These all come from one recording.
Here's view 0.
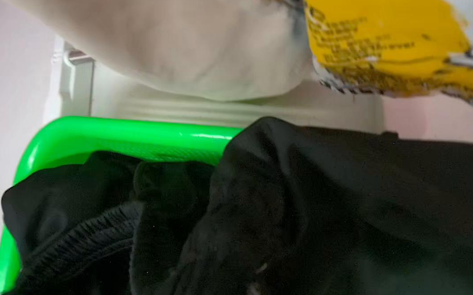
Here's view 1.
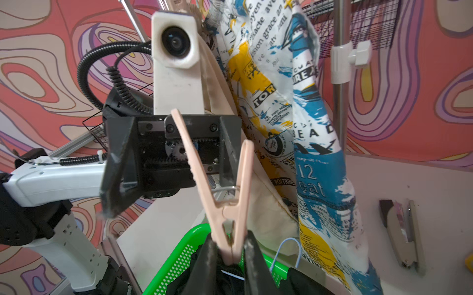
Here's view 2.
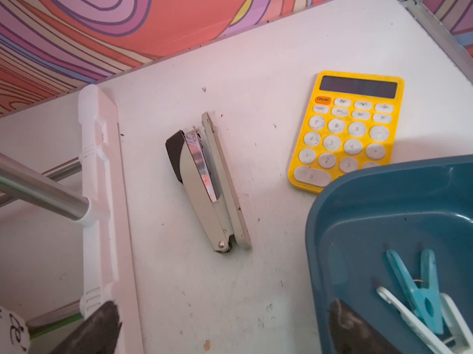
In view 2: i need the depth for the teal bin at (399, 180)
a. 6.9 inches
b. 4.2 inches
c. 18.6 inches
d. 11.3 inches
a. 6.9 inches
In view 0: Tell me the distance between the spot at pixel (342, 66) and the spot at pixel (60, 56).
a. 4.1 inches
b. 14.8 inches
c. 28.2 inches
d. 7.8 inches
b. 14.8 inches
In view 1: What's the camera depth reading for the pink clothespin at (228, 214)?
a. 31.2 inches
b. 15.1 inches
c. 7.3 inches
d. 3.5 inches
d. 3.5 inches
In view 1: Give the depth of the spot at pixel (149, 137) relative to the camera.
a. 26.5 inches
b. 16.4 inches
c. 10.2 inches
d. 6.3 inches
d. 6.3 inches
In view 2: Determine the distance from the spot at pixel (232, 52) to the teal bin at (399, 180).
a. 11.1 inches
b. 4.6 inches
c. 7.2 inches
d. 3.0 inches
a. 11.1 inches
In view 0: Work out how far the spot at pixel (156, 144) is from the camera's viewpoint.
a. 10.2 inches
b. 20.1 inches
a. 10.2 inches
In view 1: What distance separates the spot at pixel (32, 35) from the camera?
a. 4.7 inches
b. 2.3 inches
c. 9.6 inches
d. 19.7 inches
d. 19.7 inches
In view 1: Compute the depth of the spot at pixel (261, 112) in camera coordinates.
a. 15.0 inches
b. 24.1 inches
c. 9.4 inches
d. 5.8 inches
c. 9.4 inches
